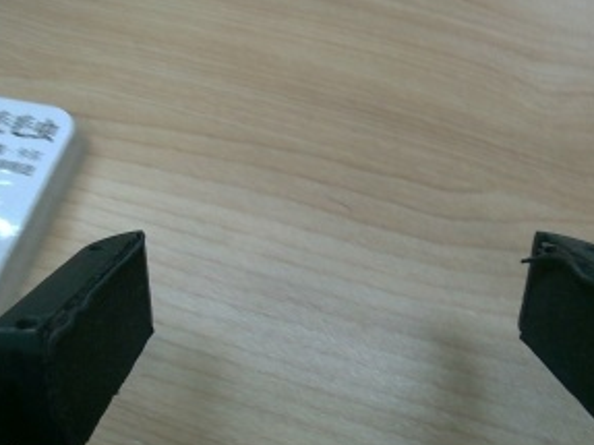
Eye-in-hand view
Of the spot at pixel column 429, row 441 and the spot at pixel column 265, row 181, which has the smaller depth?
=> the spot at pixel column 429, row 441
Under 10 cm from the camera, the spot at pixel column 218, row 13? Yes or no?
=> no
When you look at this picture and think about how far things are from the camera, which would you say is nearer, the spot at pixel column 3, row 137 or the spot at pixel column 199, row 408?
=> the spot at pixel column 199, row 408
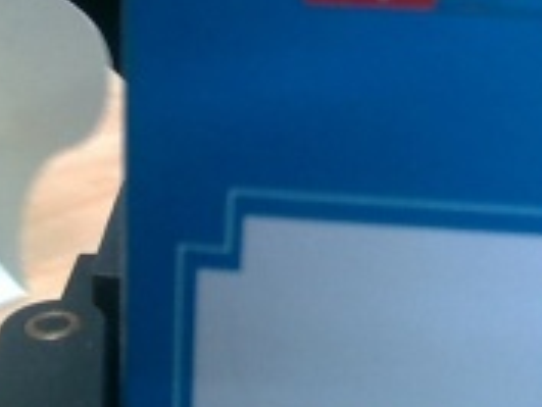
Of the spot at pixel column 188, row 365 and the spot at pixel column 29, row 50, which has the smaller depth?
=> the spot at pixel column 188, row 365
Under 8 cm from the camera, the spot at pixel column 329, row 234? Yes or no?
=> yes
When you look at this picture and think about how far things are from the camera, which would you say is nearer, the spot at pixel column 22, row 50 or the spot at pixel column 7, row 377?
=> the spot at pixel column 7, row 377
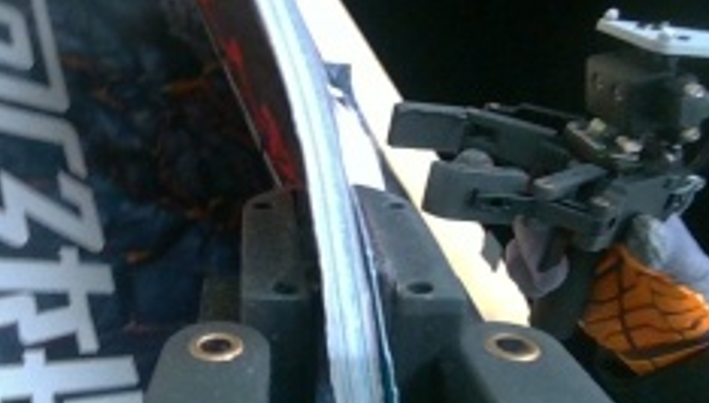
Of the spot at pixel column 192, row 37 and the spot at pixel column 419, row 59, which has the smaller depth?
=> the spot at pixel column 192, row 37
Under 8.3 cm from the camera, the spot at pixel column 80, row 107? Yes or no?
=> no
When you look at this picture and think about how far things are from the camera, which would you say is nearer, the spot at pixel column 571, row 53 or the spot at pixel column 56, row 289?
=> the spot at pixel column 56, row 289
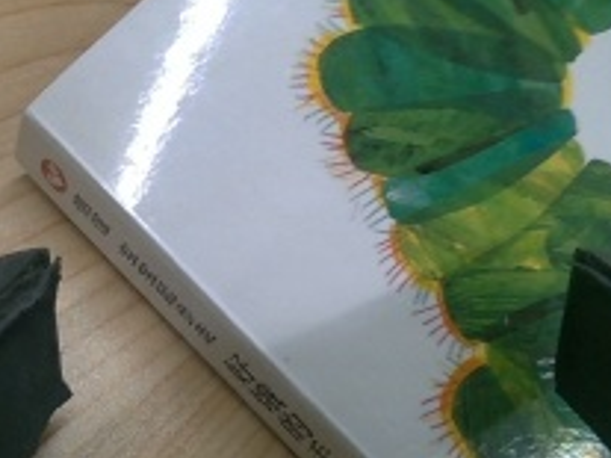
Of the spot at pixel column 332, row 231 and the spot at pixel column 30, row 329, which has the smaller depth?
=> the spot at pixel column 30, row 329
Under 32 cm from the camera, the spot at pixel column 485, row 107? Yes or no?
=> yes
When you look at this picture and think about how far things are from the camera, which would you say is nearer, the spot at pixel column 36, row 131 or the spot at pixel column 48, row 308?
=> the spot at pixel column 48, row 308
